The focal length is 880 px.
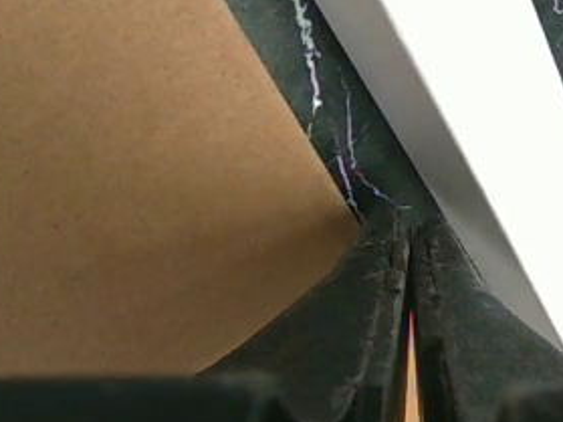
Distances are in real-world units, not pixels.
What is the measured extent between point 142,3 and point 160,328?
5.1 centimetres

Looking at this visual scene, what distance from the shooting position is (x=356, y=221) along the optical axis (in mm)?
149

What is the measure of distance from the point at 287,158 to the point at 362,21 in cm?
3.1

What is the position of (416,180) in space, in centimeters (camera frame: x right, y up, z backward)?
(2.4, 0.5, -15.3)

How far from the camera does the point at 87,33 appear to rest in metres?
0.11

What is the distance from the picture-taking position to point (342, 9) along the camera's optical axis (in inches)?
4.52

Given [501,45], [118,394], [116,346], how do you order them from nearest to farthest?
[118,394] < [501,45] < [116,346]

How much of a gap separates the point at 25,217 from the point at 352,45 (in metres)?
0.05

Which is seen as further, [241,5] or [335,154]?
[335,154]

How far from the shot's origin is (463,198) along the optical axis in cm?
13.4

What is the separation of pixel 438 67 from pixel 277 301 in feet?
0.18

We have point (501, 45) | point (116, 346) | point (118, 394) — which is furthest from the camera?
point (116, 346)

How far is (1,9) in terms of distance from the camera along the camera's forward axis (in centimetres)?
10.4

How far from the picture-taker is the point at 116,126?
118 millimetres

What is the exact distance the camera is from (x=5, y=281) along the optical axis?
4.80 inches

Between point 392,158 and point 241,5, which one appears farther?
point 392,158

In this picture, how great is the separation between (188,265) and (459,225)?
0.05m

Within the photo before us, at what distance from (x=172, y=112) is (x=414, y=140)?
0.04 m

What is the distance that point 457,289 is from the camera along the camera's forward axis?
103mm

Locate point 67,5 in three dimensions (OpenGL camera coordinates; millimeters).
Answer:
(-25, 25, -107)

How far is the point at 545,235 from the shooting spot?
137 millimetres

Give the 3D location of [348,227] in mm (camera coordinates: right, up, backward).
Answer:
(12, -3, -148)
